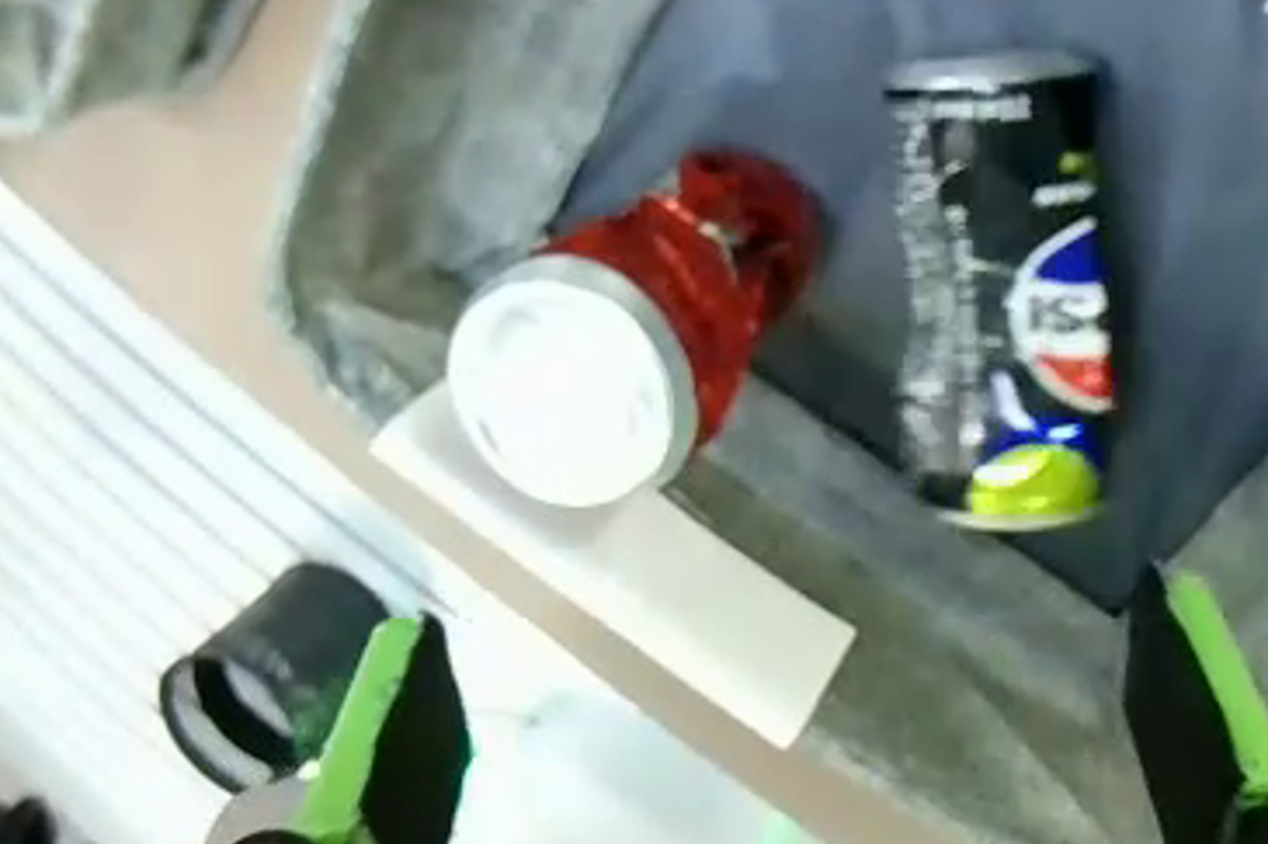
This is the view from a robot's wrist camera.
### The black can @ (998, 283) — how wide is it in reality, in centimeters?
4.7 centimetres

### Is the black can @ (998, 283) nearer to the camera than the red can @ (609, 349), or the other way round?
the red can

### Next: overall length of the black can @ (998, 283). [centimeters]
11.4 centimetres

